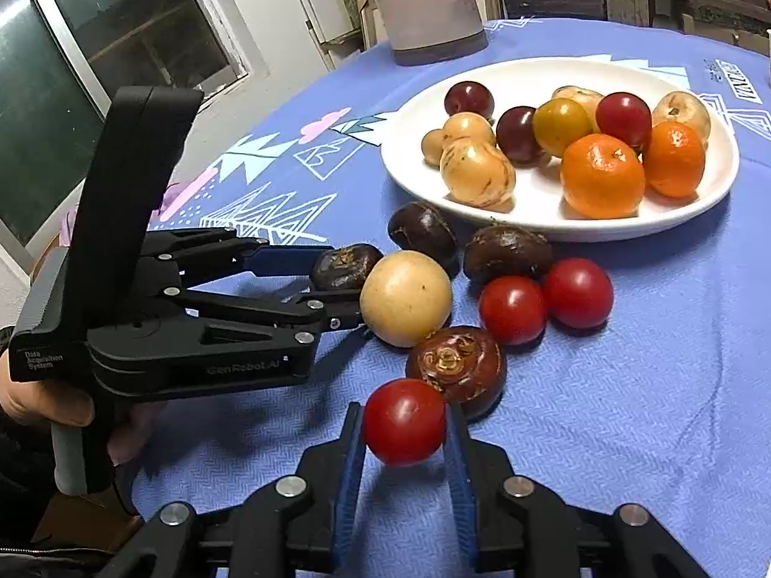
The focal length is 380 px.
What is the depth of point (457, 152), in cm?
19.2
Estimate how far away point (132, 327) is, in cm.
10.9
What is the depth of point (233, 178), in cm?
39.6
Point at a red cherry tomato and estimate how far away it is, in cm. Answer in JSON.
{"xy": [406, 411], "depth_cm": 10.9}
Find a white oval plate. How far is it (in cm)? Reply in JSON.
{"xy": [517, 83], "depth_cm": 29.8}
